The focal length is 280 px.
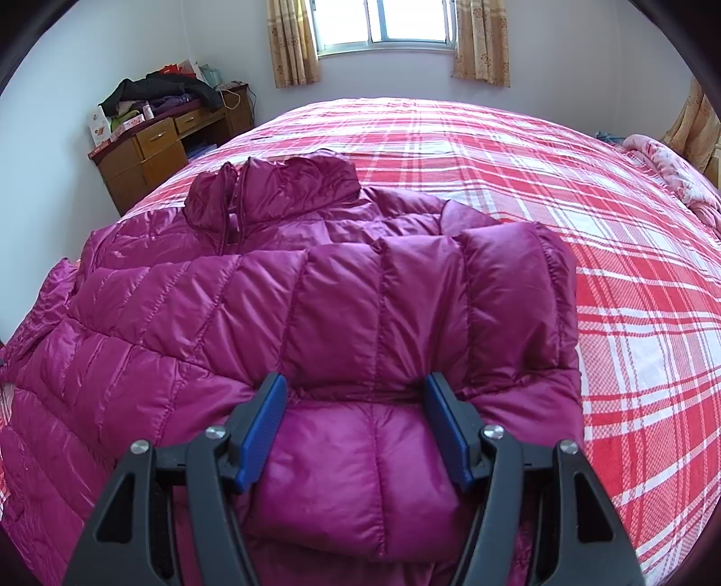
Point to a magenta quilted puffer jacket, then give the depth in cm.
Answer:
(280,315), 12.9 cm

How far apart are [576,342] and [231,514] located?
0.507ft

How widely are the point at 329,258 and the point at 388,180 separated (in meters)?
0.17

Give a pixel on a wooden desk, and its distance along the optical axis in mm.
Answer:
[149, 153], 964 mm

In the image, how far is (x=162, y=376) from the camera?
0.357 feet

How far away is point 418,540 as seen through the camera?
0.216 feet

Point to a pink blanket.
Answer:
(671,171)

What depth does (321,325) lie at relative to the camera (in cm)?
12.5

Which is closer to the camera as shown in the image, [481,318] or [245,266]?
[481,318]

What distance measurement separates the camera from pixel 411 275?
130mm

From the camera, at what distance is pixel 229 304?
0.436ft

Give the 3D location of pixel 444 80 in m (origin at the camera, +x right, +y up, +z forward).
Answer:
(0.584, 1.481, 1.244)

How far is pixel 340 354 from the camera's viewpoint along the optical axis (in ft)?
0.39

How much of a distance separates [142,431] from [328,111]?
0.87 metres

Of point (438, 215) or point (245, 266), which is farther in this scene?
point (438, 215)

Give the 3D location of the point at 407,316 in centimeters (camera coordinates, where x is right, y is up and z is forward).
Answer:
(2.4, -0.3, 12.2)

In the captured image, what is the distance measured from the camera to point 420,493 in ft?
0.25

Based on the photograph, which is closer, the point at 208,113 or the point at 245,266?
the point at 245,266

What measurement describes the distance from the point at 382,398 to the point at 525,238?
0.11 meters

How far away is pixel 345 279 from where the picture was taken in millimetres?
133
